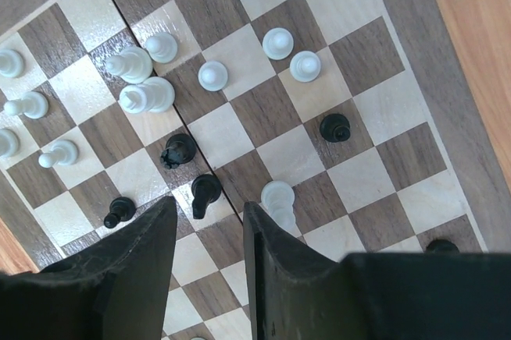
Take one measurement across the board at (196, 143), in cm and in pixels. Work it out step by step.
Actual size ≈ 28.7 cm
Opposite edges: (0, 214), (453, 52)
Apparent size = √((453 − 0)² + (214 − 52)²) = 481 px
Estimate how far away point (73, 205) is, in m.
0.21
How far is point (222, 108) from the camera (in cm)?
18.9
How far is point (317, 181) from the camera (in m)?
0.20
